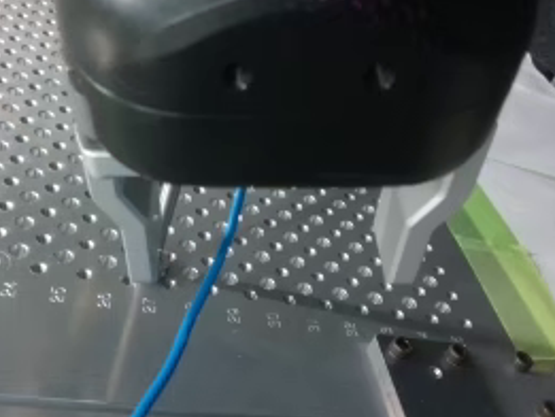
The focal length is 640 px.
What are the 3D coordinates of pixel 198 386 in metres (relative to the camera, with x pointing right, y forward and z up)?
(-0.032, 0.259, -0.072)

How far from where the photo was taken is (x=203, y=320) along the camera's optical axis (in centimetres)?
28.8

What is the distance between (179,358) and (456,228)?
22.7 cm

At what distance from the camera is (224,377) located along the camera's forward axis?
26.6 centimetres

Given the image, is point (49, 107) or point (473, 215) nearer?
point (49, 107)

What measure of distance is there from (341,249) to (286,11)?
291 millimetres

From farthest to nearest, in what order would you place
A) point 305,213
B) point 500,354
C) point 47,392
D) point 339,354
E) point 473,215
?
point 473,215
point 305,213
point 500,354
point 339,354
point 47,392

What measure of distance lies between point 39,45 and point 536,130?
1.502 feet

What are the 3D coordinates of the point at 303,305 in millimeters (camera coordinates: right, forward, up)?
(13, 318, -48)

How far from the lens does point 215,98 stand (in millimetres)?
88

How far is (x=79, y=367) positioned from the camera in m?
0.246

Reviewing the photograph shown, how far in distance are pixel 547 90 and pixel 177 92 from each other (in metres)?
0.807

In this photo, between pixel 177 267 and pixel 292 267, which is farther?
pixel 292 267

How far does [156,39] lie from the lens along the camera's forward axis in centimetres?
8.3

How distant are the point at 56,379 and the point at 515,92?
643mm

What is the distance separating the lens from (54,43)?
452 millimetres

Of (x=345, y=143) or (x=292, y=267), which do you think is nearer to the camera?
(x=345, y=143)

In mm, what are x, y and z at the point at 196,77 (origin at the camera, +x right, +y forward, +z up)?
(-11, 85, 17)

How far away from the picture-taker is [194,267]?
31.4 cm

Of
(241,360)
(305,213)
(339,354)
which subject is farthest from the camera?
(305,213)

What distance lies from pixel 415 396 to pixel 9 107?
27.3 cm

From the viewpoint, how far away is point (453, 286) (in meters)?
0.373

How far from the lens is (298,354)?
0.954 ft
